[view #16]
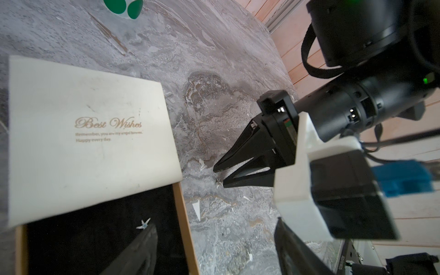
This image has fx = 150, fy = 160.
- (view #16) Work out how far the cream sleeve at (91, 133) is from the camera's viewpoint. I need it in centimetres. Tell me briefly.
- Roughly 10.0 centimetres.
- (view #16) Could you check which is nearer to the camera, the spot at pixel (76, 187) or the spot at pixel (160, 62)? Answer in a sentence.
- The spot at pixel (76, 187) is closest.
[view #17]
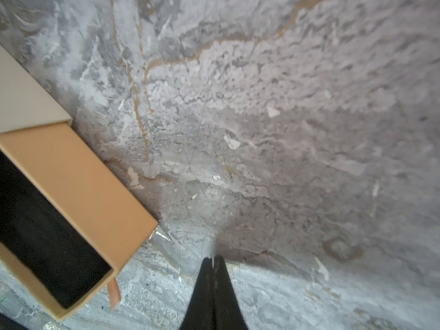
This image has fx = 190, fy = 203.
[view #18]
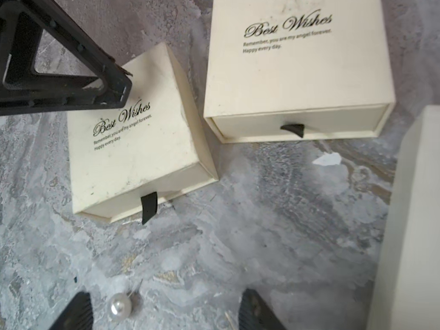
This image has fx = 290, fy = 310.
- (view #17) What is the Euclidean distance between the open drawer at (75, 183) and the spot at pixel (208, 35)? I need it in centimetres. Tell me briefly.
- Close to 8.3 centimetres.
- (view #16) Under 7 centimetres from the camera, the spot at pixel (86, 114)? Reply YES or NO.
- NO
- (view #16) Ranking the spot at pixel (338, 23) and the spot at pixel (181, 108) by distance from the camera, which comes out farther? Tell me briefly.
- The spot at pixel (181, 108).
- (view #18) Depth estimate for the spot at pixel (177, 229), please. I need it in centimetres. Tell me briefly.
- Maybe 17.0 centimetres.
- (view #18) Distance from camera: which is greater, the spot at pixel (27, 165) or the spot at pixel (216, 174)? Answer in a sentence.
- My answer is the spot at pixel (27, 165).
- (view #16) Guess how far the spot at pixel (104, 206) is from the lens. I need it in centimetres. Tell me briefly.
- Depth: 10.4 centimetres.
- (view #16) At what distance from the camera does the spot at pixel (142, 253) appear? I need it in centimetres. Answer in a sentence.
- It's 7.5 centimetres away.
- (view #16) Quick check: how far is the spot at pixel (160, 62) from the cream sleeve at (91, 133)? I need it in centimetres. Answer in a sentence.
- It's about 14.1 centimetres.
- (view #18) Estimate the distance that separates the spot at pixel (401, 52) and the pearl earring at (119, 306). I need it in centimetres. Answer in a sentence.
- It's about 19.9 centimetres.
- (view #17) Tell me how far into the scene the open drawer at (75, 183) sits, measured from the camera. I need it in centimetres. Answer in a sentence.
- The camera is 8.3 centimetres from the open drawer at (75, 183).
